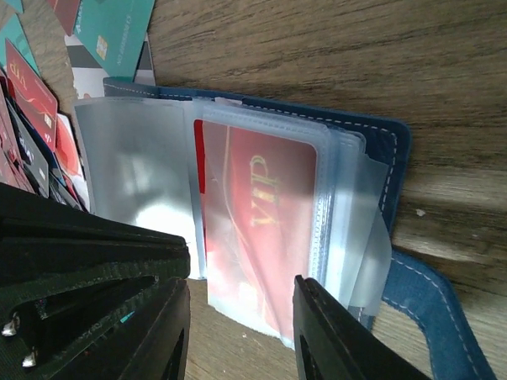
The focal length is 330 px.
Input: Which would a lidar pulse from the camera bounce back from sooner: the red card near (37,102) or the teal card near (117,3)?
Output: the teal card
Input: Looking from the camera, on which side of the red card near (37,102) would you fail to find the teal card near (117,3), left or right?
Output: left
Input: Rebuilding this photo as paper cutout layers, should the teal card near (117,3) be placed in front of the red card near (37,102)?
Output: yes
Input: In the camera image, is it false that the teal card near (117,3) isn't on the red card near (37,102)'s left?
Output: no
